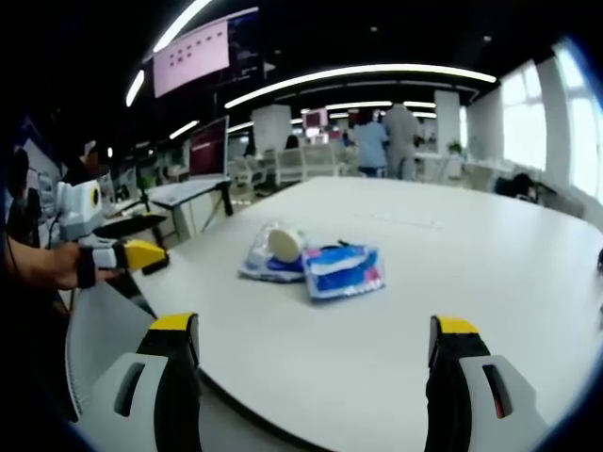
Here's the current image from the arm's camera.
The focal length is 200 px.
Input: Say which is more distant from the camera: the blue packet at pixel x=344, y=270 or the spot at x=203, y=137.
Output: The spot at x=203, y=137, I'd say.
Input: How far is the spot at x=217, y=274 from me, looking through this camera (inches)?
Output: The depth is 15.9in.
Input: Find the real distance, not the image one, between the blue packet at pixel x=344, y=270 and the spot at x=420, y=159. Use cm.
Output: 305.2cm
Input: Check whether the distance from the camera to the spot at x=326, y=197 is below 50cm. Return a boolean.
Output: False
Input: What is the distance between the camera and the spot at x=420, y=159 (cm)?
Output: 261.8cm.
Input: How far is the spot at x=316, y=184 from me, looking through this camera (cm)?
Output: Estimated at 109.5cm.
